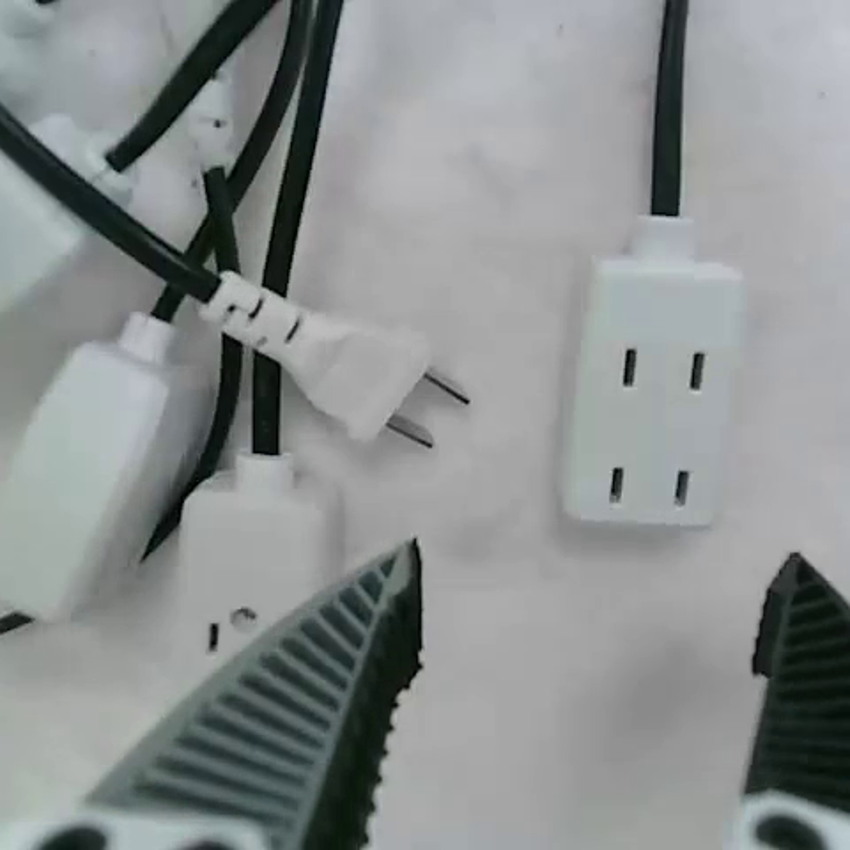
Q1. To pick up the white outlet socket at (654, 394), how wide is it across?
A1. My estimate is 30mm.

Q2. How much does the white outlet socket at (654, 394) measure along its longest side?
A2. It's about 60mm long.

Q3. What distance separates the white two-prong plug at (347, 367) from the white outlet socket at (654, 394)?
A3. About 58mm apart.

